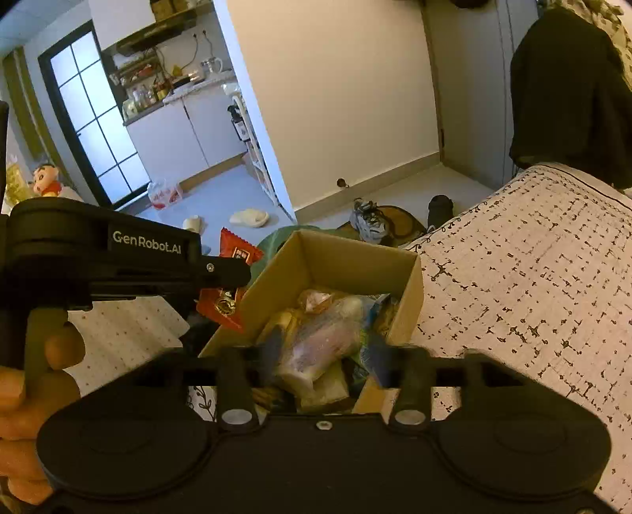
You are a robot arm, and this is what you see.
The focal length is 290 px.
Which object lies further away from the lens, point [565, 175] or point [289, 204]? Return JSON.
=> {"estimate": "point [289, 204]"}
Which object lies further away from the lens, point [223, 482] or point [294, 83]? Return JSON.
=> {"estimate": "point [294, 83]"}
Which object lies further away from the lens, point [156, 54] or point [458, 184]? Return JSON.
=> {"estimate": "point [156, 54]"}
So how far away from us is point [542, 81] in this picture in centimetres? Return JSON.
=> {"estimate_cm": 40.9}
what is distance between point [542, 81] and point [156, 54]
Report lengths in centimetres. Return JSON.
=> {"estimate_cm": 270.8}
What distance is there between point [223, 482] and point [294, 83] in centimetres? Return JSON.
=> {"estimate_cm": 124.3}
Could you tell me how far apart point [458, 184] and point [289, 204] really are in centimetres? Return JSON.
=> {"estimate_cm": 83.8}
